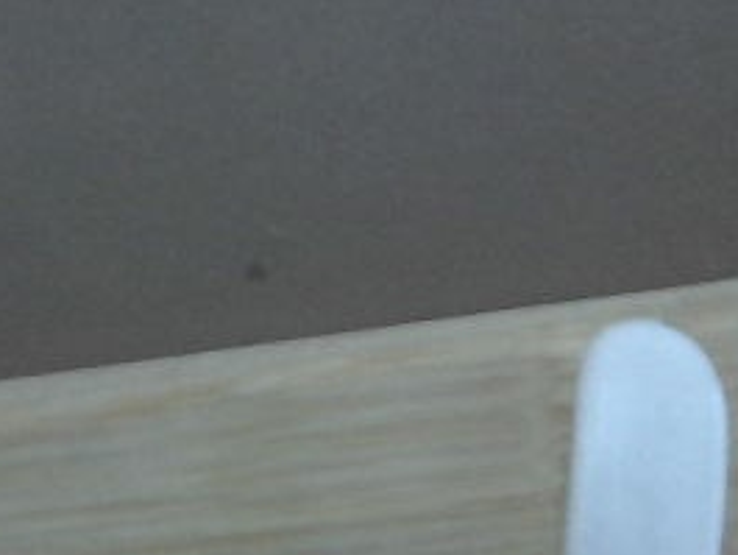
Operator: Need depth of point 146,455 from the camera. (Unit: mm) A rough figure will do. Answer in JSON.
Robot: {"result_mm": 163}
Operator: Where along the depth axis is point 377,149, counting from the camera (mm)? A rough figure will do. Answer in JSON.
Robot: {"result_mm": 169}
Operator: So how much further back is point 110,316 than point 666,483, then (mm)? A rough figure will do. Answer in JSON.
Robot: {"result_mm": 24}
Operator: How far is point 254,305 from where the picture was taken (mm)? A rough figure will do. Answer in JSON.
Robot: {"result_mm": 174}
Operator: At what distance from the camera does point 140,174 appear (mm)? A rough figure will do. Answer in JSON.
Robot: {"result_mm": 173}
Operator: how far away is point 697,391 from the camera in this shot
(Unit: mm) A rough figure will do. Answer in JSON.
Robot: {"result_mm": 151}
